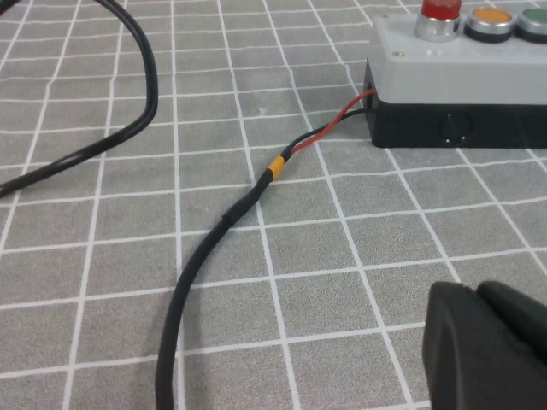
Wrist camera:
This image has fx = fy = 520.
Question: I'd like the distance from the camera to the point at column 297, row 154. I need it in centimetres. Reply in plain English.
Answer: Measured from the camera, the point at column 297, row 154 is 35.7 centimetres away.

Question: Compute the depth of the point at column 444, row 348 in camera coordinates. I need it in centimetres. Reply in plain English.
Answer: The camera sees the point at column 444, row 348 at a depth of 10.1 centimetres.

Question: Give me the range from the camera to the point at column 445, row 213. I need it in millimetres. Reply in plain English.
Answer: In this image, the depth of the point at column 445, row 213 is roughly 314 millimetres.

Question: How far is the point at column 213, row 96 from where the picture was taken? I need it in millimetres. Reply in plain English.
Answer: The depth of the point at column 213, row 96 is 416 millimetres.

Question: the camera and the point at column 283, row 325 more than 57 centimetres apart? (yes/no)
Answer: No

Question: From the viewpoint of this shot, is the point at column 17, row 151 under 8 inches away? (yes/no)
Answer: No

